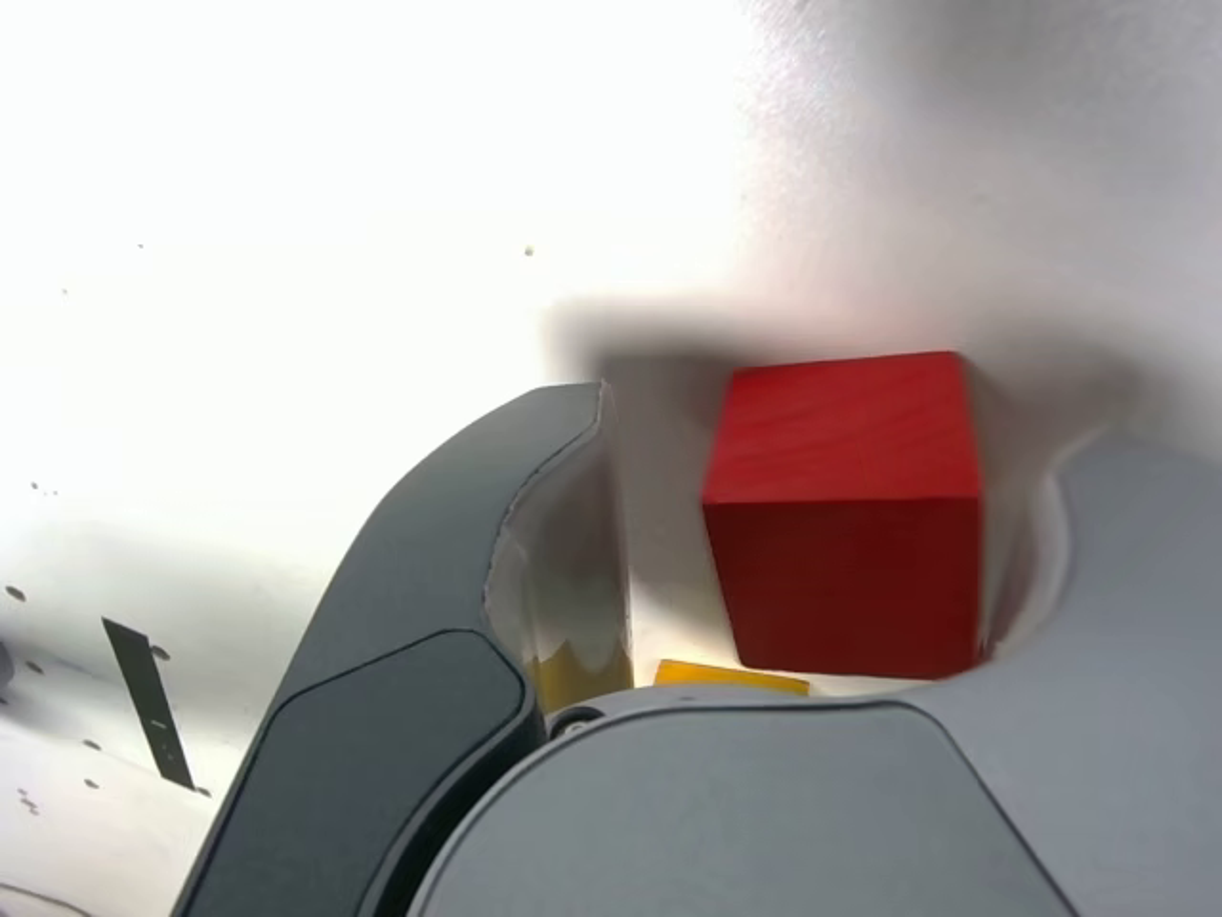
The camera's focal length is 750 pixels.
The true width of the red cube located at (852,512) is 3.9 centimetres.
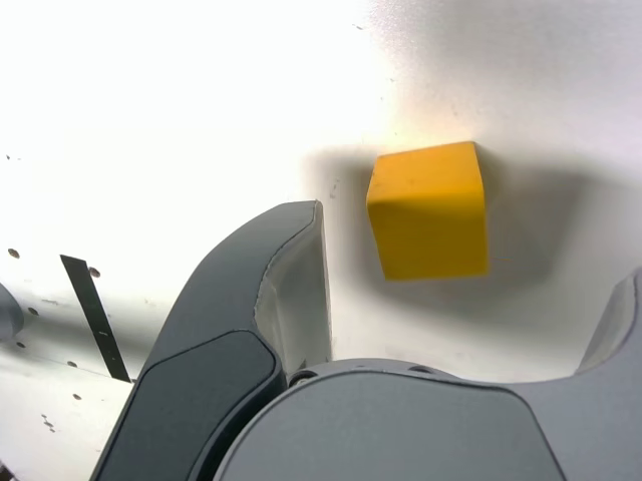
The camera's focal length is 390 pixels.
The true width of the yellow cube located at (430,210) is 4.0 centimetres.
